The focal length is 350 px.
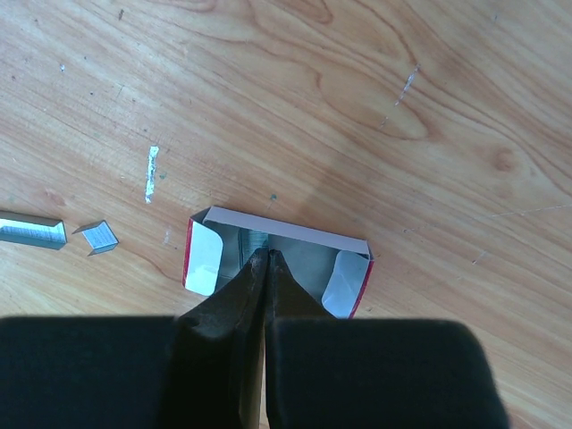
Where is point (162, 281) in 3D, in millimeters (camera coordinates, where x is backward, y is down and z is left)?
(-169, 34, 59)

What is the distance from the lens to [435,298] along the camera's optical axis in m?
0.16

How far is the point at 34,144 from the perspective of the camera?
0.459 ft

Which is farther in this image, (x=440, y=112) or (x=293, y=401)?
(x=440, y=112)

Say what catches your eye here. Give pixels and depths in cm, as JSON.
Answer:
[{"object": "open red-and-white box", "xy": [279, 229], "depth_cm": 14.3}]

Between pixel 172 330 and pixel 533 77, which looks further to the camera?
pixel 533 77

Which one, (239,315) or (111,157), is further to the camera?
(111,157)

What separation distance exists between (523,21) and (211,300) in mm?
125

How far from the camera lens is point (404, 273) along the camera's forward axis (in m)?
0.15

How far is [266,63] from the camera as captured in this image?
0.12m

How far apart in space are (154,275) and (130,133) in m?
0.07

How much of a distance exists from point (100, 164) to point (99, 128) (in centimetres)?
1.5

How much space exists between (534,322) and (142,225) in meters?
0.19

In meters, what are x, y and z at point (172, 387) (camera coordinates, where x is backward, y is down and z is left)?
(-0.032, 0.016, 0.010)

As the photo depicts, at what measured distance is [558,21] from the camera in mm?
106

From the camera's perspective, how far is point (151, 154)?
0.14m

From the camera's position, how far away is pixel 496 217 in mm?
139

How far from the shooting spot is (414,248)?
0.15m
